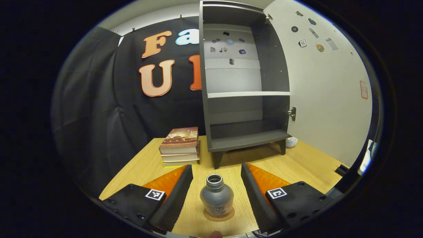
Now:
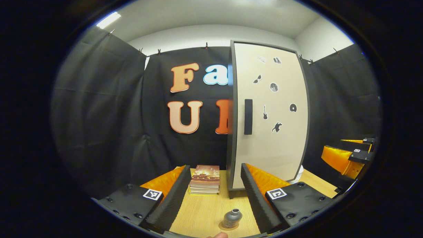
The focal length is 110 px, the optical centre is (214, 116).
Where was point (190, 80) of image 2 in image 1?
[162, 44]
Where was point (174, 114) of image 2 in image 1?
[146, 78]
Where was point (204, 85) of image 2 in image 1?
[176, 46]
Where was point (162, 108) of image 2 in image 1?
[134, 76]
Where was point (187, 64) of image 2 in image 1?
[160, 32]
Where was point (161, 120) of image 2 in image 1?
[133, 89]
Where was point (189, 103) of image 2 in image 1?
[160, 64]
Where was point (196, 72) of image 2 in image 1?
[169, 37]
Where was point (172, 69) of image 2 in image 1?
[144, 39]
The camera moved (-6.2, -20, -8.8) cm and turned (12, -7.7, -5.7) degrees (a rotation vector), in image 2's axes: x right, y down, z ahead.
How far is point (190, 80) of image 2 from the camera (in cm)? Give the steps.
Match in image 1: (162, 44)
Lens distortion: too large to triangulate
Depth by eye ≈ 95.9 cm
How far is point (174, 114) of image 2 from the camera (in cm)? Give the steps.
Match in image 1: (146, 78)
Lens distortion: too large to triangulate
Depth by eye ≈ 92.6 cm
